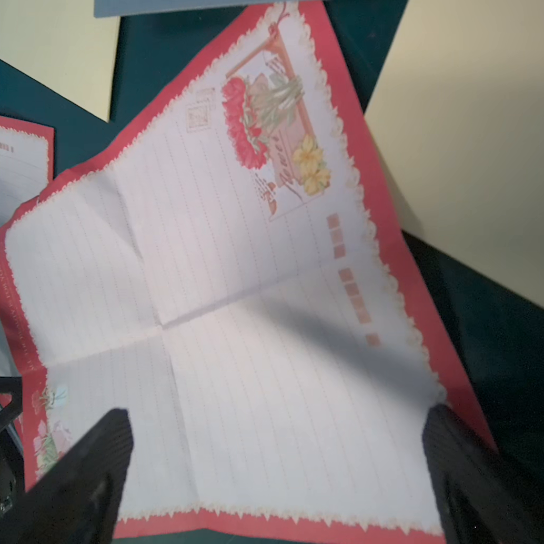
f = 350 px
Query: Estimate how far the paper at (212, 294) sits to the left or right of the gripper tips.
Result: Should be 2.4 centimeters left.
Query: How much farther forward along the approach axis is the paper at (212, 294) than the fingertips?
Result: Approx. 5.4 centimeters.
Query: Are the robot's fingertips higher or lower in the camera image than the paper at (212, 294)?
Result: In the camera image, the robot's fingertips appear lower than the paper at (212, 294).
